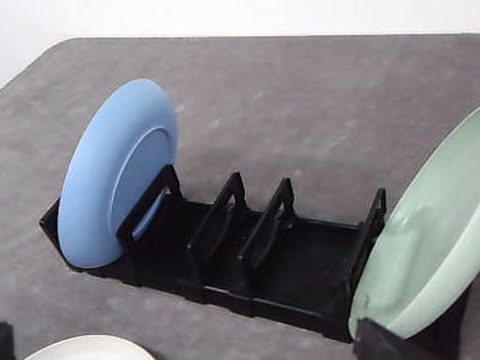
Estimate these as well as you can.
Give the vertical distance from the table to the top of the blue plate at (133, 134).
18.5 centimetres
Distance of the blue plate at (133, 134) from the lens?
50.7 centimetres
